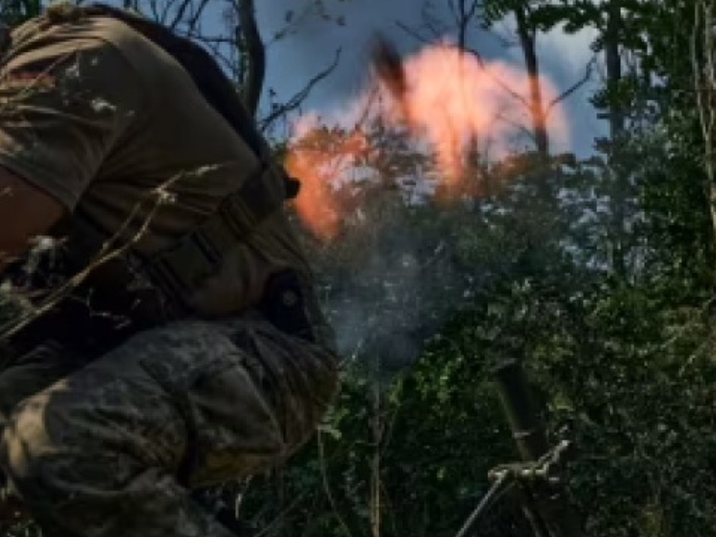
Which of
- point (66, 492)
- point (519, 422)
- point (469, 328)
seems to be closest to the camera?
point (66, 492)

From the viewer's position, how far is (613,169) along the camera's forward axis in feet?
21.0

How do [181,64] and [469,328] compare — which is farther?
[469,328]

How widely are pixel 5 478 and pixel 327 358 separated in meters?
0.69

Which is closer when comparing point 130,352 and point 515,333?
point 130,352

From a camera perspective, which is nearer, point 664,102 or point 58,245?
point 58,245

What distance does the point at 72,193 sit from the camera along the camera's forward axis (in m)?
2.45

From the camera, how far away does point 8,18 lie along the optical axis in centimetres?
690

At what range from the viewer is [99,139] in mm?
2506

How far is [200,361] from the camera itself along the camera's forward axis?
2.58 m

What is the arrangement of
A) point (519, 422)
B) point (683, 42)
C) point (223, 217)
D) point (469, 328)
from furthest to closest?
1. point (469, 328)
2. point (683, 42)
3. point (519, 422)
4. point (223, 217)

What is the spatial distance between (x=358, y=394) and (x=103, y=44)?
360 centimetres

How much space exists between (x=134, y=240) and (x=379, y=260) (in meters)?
4.59

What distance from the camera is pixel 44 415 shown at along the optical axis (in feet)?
7.79

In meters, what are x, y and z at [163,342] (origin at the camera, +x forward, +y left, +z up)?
(2.58, 0.33, -0.13)

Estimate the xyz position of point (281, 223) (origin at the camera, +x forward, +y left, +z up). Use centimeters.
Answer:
(293, 15, 9)

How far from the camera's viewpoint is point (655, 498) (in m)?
5.34

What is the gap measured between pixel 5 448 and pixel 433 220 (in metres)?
5.01

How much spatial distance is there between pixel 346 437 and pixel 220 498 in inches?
106

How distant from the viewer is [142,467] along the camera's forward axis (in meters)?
2.42

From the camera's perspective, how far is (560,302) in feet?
20.4

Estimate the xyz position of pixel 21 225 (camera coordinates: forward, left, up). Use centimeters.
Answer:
(240, 54, 7)

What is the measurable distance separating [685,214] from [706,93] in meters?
1.51
